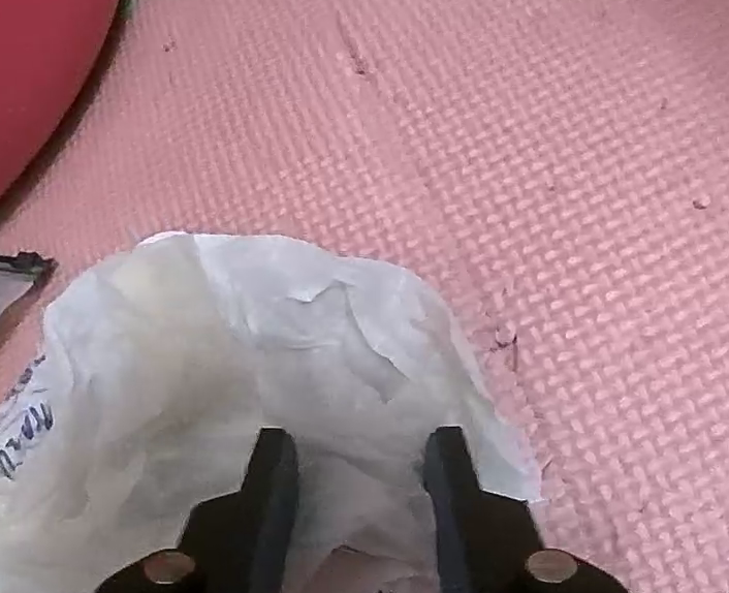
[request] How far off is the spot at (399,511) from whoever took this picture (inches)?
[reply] 4.7 in
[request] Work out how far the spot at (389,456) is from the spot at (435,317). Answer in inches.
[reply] 1.2 in
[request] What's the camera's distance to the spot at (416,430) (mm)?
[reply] 124 mm
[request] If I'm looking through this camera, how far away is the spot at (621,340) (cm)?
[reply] 12.8 cm
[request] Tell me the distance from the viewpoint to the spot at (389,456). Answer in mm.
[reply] 123 mm
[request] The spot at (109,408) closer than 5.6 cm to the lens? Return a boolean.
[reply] False
